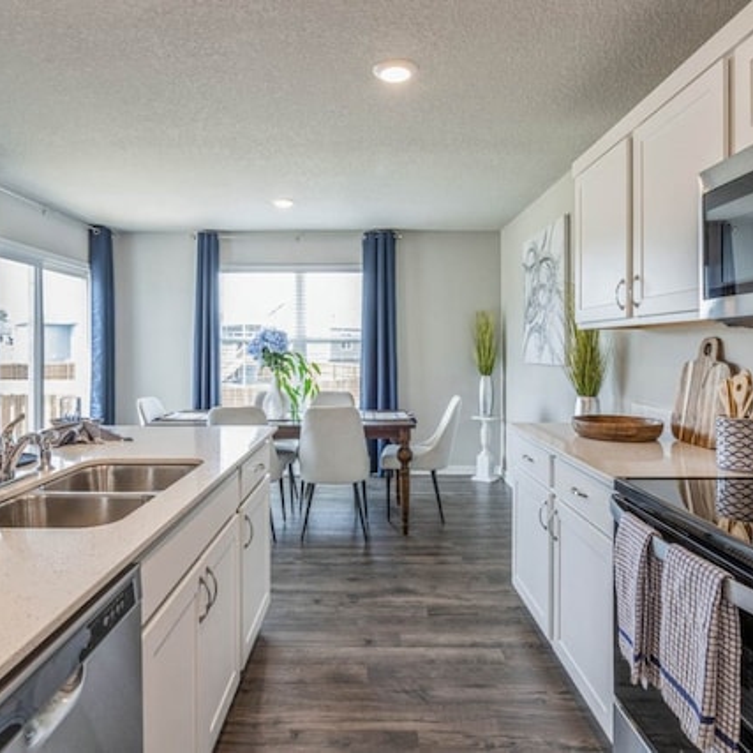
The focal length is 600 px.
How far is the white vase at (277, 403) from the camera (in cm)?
451.8
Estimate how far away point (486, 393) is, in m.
5.559
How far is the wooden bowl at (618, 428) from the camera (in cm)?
232.0
